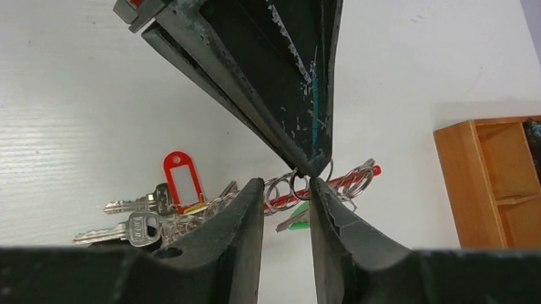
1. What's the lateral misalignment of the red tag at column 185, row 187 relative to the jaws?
Left by 7.7 cm.
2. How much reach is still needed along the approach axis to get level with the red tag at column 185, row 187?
6.0 cm.
